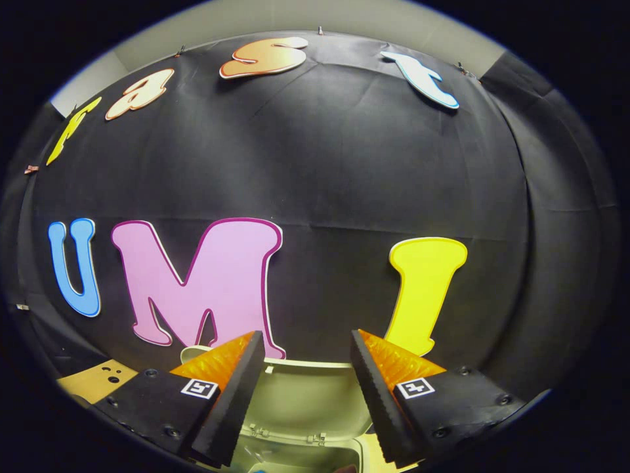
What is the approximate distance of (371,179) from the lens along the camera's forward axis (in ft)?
0.989

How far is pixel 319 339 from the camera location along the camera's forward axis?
0.317 m

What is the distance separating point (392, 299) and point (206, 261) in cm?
30.3

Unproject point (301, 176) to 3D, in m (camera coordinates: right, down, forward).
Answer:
(-0.019, -0.100, 0.297)

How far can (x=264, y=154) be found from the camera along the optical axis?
294 mm

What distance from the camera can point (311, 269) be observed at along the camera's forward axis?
0.993 feet

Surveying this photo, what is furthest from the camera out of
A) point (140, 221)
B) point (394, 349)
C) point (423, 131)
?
point (423, 131)

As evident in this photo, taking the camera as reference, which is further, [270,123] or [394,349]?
[270,123]

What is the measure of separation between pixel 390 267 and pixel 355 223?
0.311ft

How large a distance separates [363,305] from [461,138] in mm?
428

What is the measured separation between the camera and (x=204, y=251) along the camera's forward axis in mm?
290

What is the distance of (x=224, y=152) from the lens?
289mm

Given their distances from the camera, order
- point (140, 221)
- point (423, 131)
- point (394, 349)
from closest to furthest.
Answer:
point (394, 349)
point (140, 221)
point (423, 131)

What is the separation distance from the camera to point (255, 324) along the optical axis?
30.5 cm

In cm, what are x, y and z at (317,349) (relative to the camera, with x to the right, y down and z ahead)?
(0.6, 22.4, 31.9)

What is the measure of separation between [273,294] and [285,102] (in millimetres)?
364

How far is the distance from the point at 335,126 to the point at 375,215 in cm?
17.5

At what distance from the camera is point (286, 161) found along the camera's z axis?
29.5 centimetres

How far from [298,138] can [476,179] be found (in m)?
0.353

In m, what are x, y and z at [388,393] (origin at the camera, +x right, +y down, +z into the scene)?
(0.032, 0.075, 0.062)

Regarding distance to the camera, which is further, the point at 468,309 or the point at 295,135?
the point at 468,309

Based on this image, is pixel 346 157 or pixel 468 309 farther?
pixel 468 309

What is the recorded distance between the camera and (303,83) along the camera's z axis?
293 millimetres
